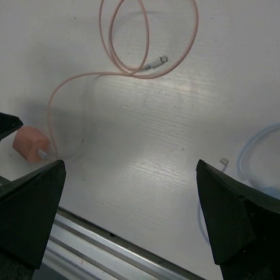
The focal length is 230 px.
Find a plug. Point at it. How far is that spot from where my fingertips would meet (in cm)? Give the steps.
Where the fingertips would meet: at (129, 167), depth ≈ 14.9 cm
Plug: at (30, 145), depth ≈ 33.8 cm
Ahead = object depth - fingertip depth = 33.8 - 14.9 = 18.9 cm
Right of the fingertips ≈ -15.3 cm
Down from the fingertips ≈ -0.9 cm
Distance = √(ahead² + right² + down²) = √(18.9² + (-15.3)² + (-0.9)²) = 24.3 cm
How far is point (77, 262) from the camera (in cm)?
33.6
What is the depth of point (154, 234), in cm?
28.4
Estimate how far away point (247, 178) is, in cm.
23.7
